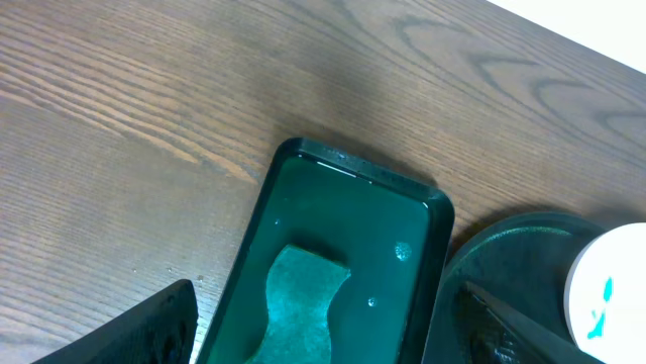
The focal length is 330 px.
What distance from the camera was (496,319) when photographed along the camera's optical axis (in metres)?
0.07

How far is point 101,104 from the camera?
31.9 centimetres

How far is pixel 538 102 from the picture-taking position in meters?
0.43

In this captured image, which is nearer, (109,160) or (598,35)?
(109,160)

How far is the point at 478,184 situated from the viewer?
385 millimetres

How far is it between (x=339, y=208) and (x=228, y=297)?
135mm

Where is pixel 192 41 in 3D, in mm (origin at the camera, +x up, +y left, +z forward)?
(151, 144, 351)

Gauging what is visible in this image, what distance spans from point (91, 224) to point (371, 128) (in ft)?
0.96

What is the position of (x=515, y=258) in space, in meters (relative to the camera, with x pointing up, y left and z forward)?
(-0.086, -0.215, 0.369)

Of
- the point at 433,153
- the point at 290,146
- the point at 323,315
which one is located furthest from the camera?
the point at 433,153

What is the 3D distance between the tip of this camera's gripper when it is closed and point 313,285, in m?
0.21

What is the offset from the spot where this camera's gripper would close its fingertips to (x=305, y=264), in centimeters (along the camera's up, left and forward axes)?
(-4.1, 1.7, 20.3)

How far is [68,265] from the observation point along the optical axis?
11.20 inches

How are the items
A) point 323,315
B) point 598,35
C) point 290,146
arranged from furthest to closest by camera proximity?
point 598,35 → point 290,146 → point 323,315

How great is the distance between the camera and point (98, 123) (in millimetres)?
314

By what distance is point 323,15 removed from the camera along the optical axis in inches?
15.37

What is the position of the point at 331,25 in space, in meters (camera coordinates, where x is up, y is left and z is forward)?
(0.186, -0.007, 0.390)

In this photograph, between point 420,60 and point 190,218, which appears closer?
point 190,218

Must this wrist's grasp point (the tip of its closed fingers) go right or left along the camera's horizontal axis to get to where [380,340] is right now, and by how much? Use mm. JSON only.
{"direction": "right", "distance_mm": 54}

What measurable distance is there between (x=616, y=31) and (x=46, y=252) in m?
0.69

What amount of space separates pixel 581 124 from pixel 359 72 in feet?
1.02

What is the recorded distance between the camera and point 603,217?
41.1 centimetres

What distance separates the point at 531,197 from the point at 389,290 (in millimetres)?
216

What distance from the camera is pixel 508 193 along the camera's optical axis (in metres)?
0.39

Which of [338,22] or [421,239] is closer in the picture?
[421,239]

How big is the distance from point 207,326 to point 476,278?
27.9 cm

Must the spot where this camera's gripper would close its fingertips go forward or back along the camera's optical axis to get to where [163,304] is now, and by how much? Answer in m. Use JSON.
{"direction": "back", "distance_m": 0.018}
